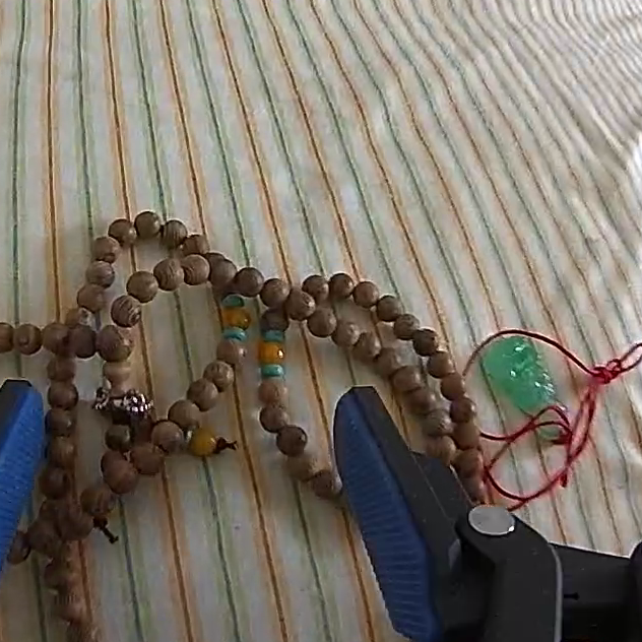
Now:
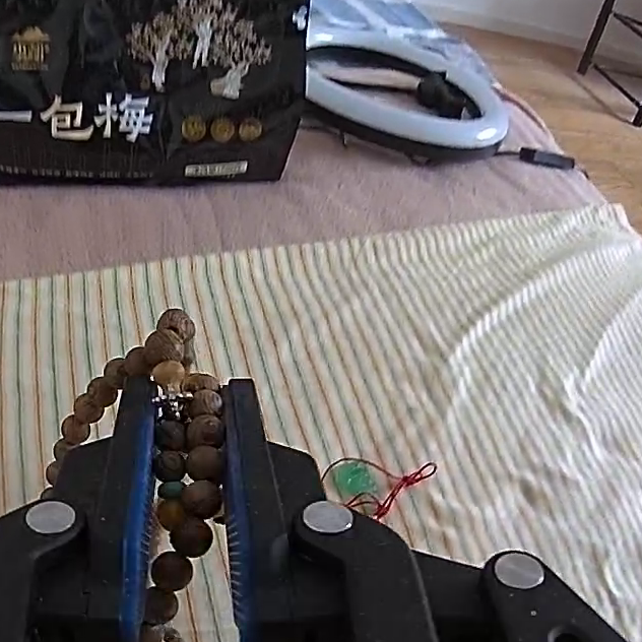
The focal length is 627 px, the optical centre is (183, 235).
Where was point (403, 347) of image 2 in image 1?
[562, 137]
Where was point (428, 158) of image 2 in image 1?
out of view
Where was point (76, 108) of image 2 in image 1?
out of view
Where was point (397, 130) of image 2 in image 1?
out of view
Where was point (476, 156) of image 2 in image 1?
out of view
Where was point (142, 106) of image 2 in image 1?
out of view
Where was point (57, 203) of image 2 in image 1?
out of view
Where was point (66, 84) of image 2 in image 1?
out of view
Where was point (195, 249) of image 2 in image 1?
out of view
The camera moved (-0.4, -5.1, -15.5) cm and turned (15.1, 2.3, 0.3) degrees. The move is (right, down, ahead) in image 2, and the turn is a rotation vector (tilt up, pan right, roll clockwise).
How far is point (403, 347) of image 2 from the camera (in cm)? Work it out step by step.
In image 1: (562, 137)
Lens distortion: too large to triangulate
Depth by eye ≈ 35.7 cm
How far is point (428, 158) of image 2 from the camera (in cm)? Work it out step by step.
In image 1: out of view, so can't triangulate
Depth by eye ≈ 51.9 cm
